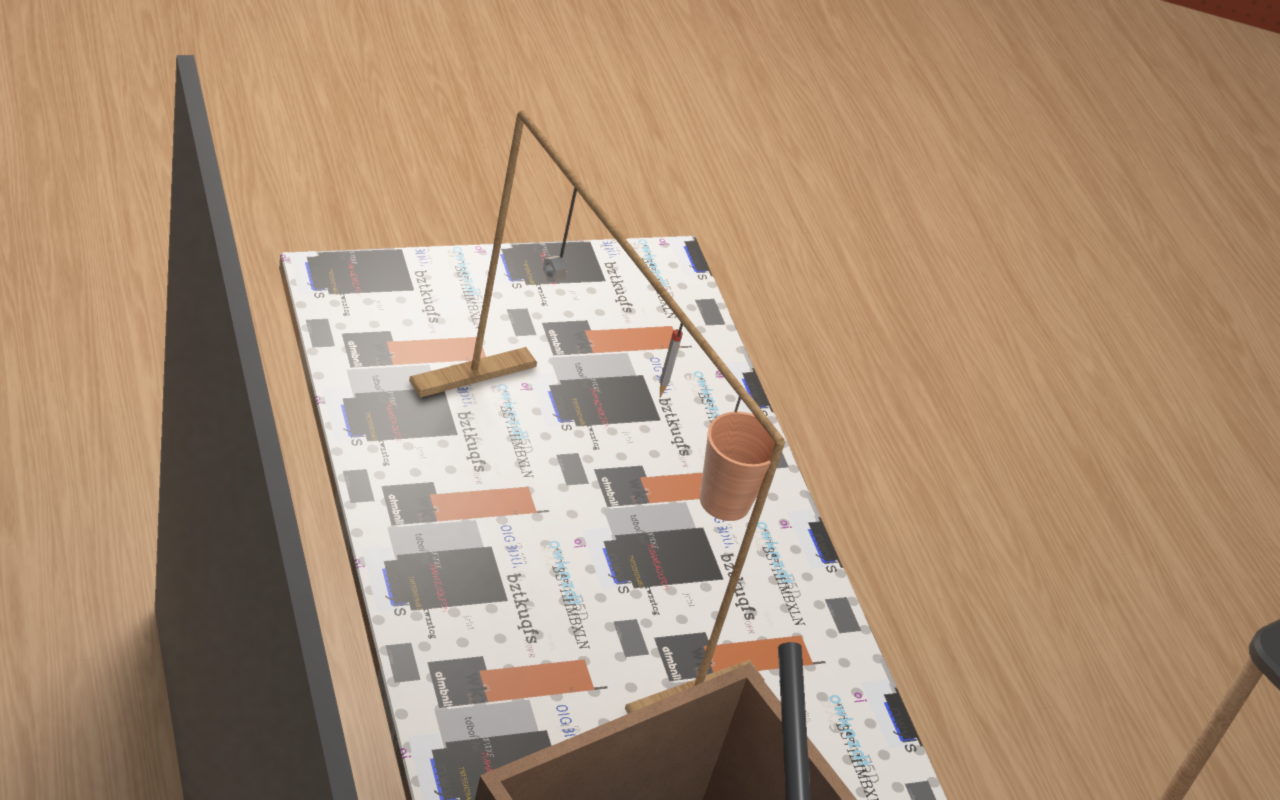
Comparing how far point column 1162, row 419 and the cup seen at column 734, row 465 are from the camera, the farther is point column 1162, row 419.
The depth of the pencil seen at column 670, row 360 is 207 centimetres.
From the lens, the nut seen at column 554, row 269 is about 221 centimetres away.
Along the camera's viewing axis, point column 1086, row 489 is 359 centimetres out.
